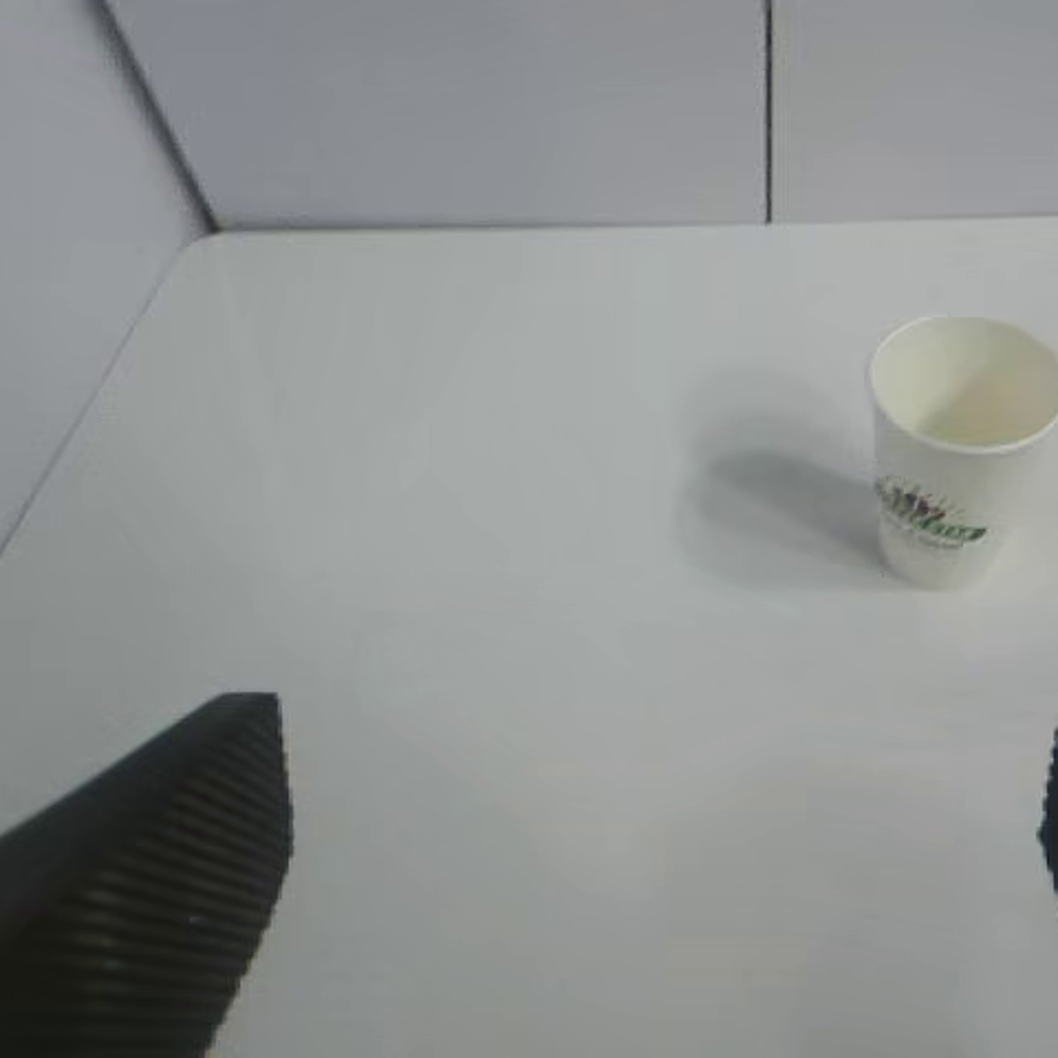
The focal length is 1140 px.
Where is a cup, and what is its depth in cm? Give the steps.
Pixel: (966, 391)
Opposite edges: (968, 318), (968, 583)
Apparent span = 583 - 318 = 265 px
Real span: about 12.6 cm
Depth = focal length * real span / apparent span = 1140 * 12.6 / 265 = 54.2 cm
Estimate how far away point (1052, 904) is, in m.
0.46
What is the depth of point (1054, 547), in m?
0.58
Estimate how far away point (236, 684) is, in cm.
54.6
